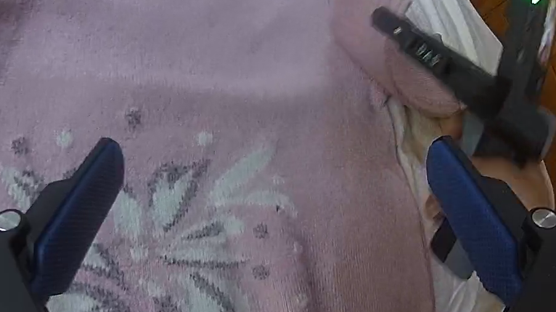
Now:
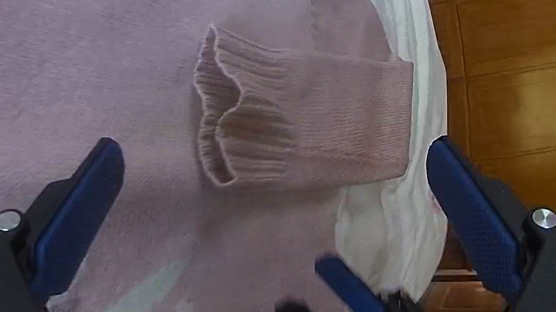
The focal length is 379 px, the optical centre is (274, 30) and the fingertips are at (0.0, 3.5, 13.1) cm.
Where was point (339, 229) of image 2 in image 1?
[398, 130]
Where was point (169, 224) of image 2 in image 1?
[261, 123]
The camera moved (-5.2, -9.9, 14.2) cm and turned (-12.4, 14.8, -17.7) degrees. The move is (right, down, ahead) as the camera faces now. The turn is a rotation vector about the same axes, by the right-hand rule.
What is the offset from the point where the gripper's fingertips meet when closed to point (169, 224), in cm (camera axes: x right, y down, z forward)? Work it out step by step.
In image 1: (261, 123)
Lens distortion: too large to triangulate
Estimated depth ≈ 15.6 cm
Right of the camera ≈ -4.9 cm
Down from the camera ≈ 9.1 cm
Offset = (right, down, depth) − fingertips = (-4.9, 9.1, 15.6) − (0.0, 3.5, 13.1) = (-4.9, 5.6, 2.5) cm
Between the fingers? no
